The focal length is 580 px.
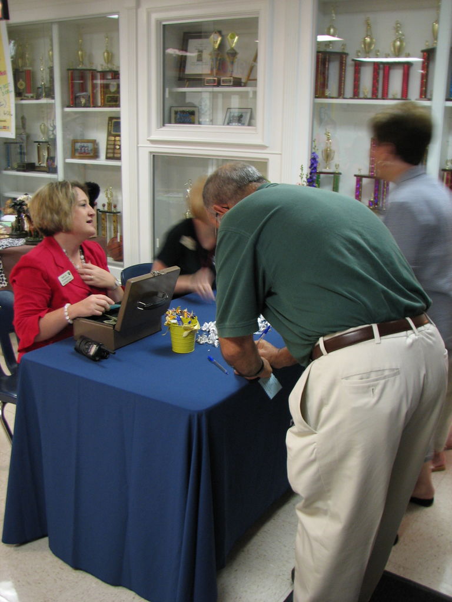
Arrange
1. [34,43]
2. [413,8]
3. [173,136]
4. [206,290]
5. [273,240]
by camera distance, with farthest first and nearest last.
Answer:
[34,43] > [173,136] > [413,8] > [206,290] > [273,240]

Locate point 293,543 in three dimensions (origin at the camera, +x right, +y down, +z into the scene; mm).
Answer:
(271, 966, 2307)

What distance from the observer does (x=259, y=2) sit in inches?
152

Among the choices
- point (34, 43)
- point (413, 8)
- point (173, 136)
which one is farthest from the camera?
point (34, 43)

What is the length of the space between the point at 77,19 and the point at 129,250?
1991 mm

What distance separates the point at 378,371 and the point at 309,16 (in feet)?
9.89

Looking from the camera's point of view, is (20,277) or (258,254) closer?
(258,254)

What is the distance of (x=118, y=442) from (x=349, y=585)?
31.9 inches

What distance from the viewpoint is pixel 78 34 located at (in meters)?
5.20

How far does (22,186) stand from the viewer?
6137mm

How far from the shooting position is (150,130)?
15.1 ft

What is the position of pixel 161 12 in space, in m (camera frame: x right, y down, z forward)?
(-0.48, -2.16, 4.34)

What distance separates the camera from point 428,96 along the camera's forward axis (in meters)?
3.66

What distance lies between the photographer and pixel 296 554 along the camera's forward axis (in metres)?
1.70

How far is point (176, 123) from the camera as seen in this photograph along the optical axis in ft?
15.0

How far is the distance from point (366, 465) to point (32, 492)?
4.22 ft

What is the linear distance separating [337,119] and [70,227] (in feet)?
7.77

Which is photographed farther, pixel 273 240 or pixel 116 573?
pixel 116 573

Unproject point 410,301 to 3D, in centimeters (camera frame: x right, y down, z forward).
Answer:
(50, 0, 156)

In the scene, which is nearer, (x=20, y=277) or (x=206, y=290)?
(x=20, y=277)

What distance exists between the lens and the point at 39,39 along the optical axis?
17.8 ft

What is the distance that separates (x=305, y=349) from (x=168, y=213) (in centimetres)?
356

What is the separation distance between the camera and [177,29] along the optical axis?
14.5ft
